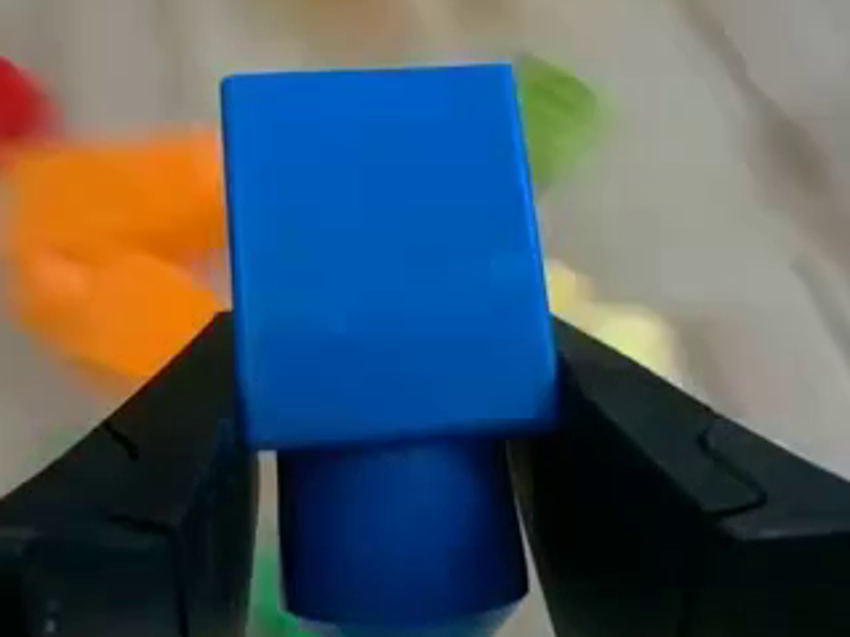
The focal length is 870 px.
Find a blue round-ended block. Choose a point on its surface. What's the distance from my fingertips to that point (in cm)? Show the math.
Where the fingertips would meet: pixel (401, 359), depth ≈ 10.9 cm
Blue round-ended block: pixel (401, 531), depth ≈ 8.2 cm
Ahead = object depth - fingertip depth = 8.2 - 10.9 = -2.7 cm
Right of the fingertips ≈ -0.3 cm
Down from the fingertips ≈ 1.2 cm
Distance = √(ahead² + right² + down²) = √((-2.7)² + (-0.3)² + 1.2²) = 3.0 cm
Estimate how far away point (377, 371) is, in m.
0.082
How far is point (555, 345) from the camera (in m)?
0.090
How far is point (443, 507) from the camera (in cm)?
8.3
